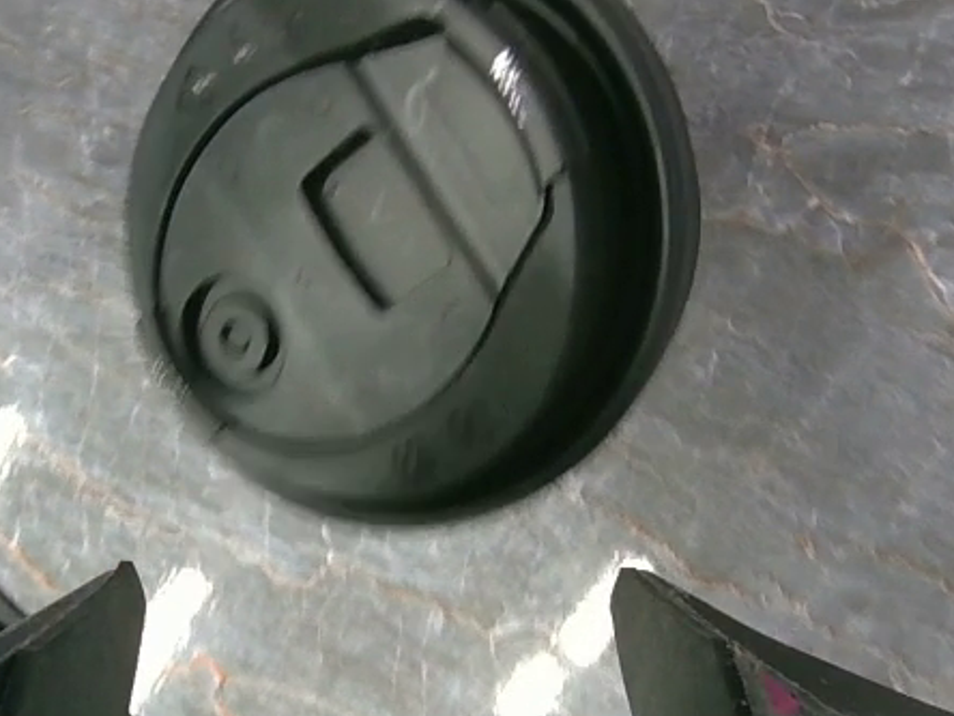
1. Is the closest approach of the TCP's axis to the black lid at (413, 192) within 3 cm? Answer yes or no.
No.
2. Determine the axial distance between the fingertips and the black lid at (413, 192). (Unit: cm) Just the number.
1.5
